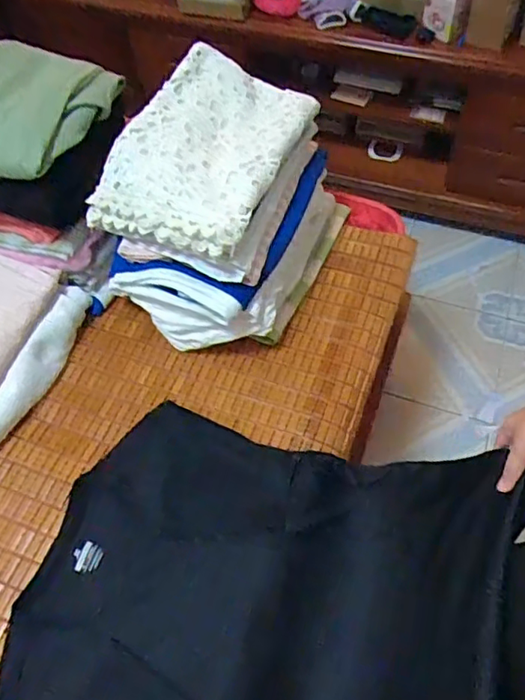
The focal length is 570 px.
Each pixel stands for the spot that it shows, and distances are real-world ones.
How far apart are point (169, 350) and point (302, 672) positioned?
454 millimetres

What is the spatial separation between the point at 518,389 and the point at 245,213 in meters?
0.979

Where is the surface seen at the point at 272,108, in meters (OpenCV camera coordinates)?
(0.015, -0.349, 0.798)

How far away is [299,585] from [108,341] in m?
0.462

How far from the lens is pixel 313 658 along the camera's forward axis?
25.91 inches

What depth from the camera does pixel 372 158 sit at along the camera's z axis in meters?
1.662

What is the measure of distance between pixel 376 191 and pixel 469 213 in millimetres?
277

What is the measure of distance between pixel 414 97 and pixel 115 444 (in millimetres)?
1175

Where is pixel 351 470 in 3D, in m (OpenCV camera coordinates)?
(0.116, 0.153, 0.754)

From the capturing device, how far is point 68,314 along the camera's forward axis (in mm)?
880

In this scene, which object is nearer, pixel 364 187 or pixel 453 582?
pixel 453 582

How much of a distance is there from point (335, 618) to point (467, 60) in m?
1.197

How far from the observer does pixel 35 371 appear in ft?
2.768

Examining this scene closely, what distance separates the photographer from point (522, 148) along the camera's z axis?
1.386 m

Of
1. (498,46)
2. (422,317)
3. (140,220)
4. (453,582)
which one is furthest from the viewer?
(422,317)

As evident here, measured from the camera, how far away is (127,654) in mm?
698

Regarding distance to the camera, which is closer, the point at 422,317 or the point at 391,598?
the point at 391,598

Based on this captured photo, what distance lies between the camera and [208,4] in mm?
1241

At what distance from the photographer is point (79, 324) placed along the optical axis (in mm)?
901

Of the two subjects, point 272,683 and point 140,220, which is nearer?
point 272,683

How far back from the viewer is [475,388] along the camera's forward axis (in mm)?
1388

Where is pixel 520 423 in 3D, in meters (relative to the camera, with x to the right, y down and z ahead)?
(0.260, 0.073, 0.573)

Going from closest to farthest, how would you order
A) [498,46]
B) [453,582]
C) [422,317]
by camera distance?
[453,582], [498,46], [422,317]
